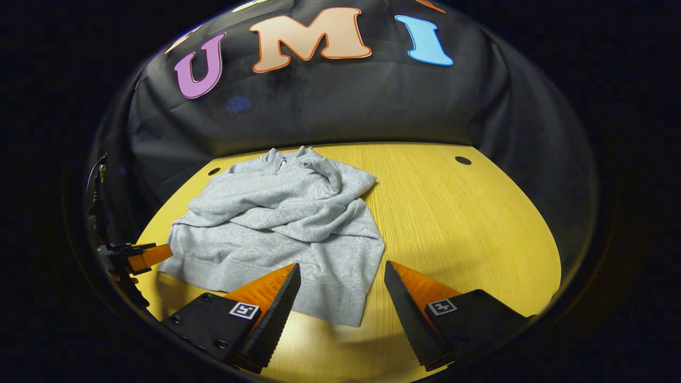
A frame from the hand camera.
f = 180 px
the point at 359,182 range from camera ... 12.4 inches
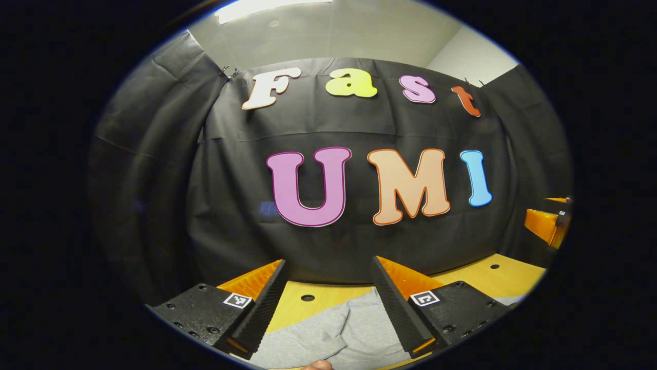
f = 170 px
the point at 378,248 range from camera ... 22.1 inches
